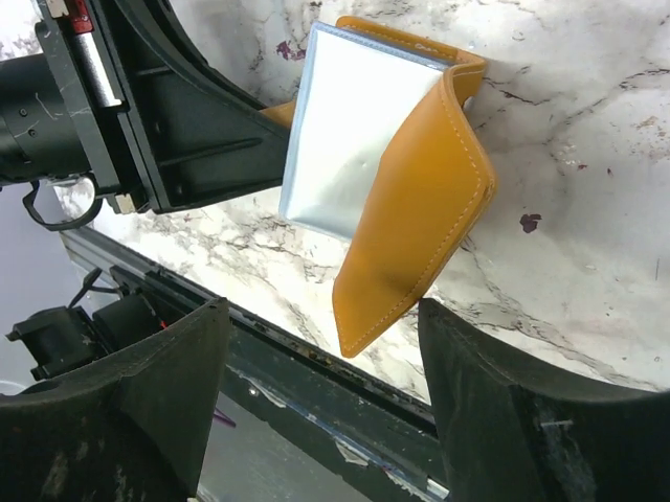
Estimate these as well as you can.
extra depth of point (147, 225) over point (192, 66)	25 centimetres.
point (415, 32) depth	17 centimetres.
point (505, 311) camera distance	20 centimetres.
